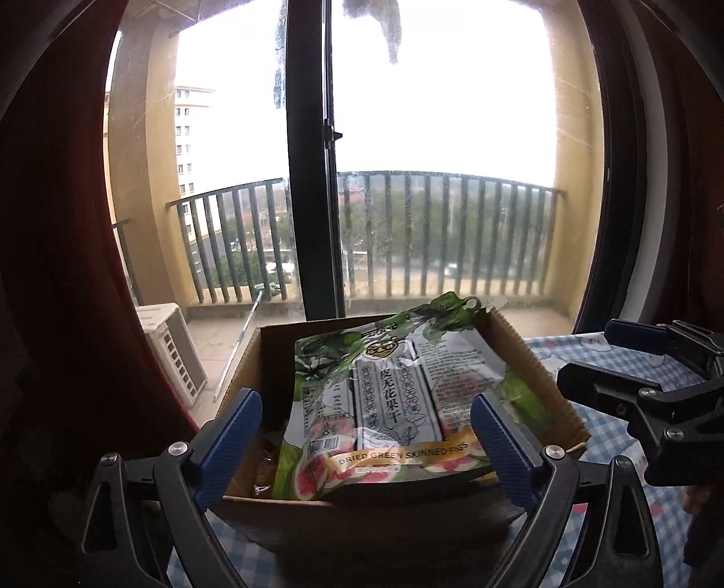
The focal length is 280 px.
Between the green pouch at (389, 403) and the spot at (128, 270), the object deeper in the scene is the spot at (128, 270).
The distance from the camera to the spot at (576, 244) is 591 millimeters.
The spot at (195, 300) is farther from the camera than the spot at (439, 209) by 1606 millimeters.
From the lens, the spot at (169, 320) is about 1146 millimeters away.
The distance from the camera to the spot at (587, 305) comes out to 634 millimeters.
